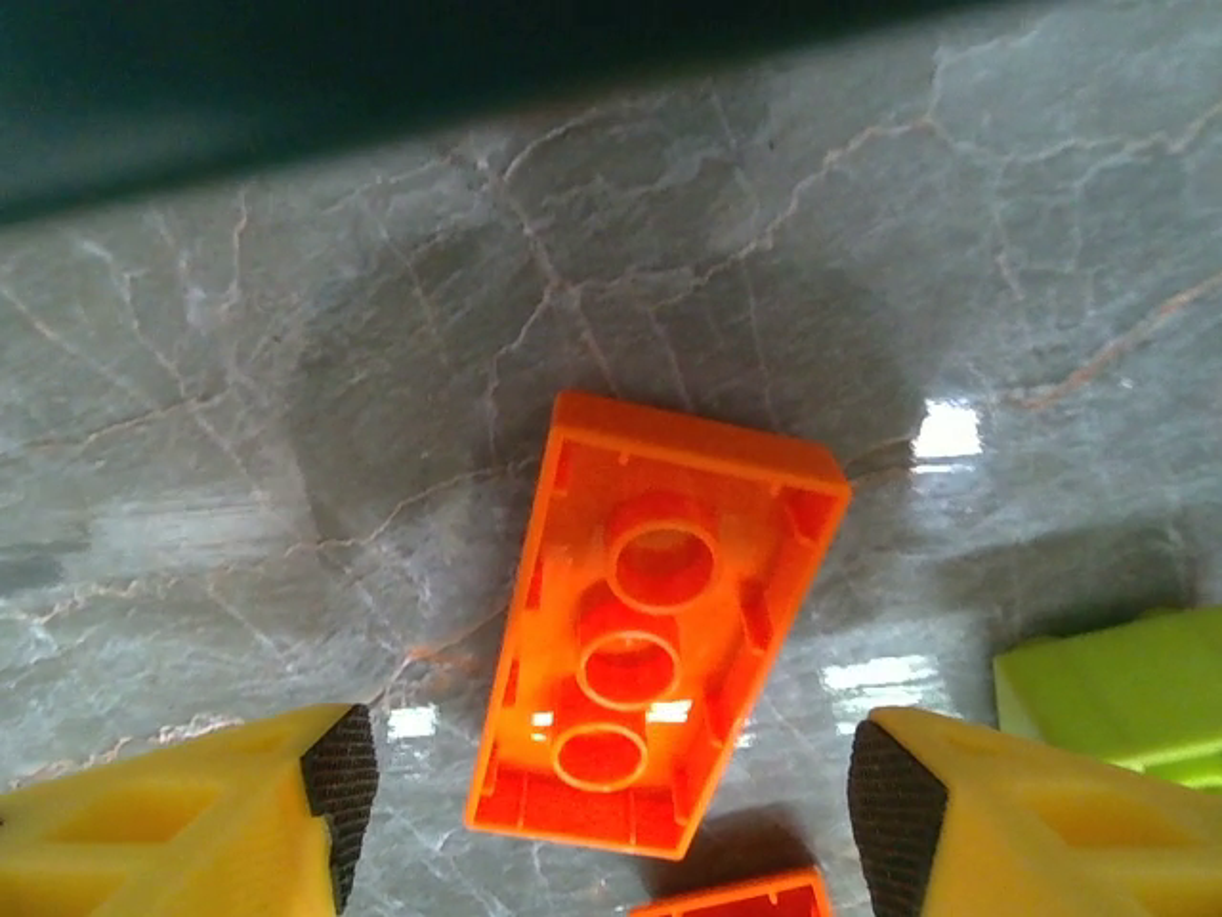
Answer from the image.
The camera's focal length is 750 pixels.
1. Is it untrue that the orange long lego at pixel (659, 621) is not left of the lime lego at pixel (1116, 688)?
Yes.
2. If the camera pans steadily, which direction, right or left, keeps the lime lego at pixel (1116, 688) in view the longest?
Right.
